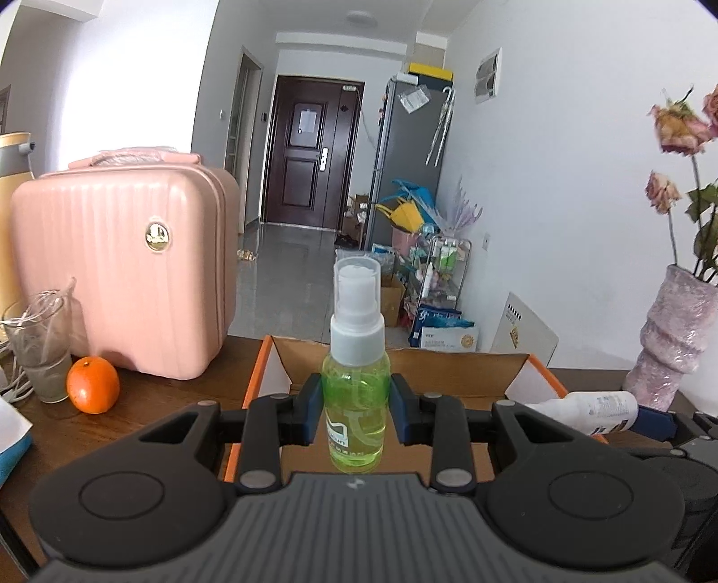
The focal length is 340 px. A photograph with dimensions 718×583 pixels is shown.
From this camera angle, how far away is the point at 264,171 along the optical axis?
4251 mm

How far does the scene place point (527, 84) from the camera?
1.241 meters

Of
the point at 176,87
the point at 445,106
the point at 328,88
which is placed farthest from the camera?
the point at 328,88

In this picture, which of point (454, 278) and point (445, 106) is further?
point (445, 106)

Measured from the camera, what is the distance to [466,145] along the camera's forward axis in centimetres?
209.7

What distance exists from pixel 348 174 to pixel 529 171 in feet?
11.015

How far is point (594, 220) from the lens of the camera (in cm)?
86.2

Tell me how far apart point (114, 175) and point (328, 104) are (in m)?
4.444

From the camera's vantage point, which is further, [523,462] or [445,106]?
[445,106]

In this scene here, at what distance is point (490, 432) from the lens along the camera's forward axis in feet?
0.303

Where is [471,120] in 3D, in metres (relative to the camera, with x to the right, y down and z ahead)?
(0.802, -1.253, 2.027)

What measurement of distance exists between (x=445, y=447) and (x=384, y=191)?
2.825 m

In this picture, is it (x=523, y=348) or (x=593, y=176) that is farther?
(x=523, y=348)

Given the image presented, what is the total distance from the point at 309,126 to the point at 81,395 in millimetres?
4522

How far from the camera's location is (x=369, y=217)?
9.607 ft

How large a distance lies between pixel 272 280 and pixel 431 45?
2.912 metres

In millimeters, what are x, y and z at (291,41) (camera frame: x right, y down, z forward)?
(-837, -3303, 3312)

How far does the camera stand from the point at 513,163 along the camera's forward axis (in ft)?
4.692

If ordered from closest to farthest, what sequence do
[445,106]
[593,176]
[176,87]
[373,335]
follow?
[373,335], [593,176], [176,87], [445,106]

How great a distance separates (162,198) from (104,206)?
0.070 metres

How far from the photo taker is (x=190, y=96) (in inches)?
76.76

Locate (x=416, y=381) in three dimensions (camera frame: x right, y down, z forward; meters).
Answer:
(0.070, 0.099, 0.389)

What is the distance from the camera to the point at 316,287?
9.084 ft
